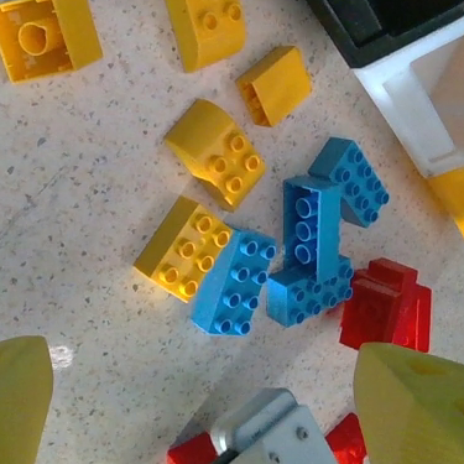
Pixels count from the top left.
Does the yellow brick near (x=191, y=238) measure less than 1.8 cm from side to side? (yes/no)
no
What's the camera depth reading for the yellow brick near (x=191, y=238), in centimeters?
25.8 cm
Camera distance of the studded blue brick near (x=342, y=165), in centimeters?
31.5 cm
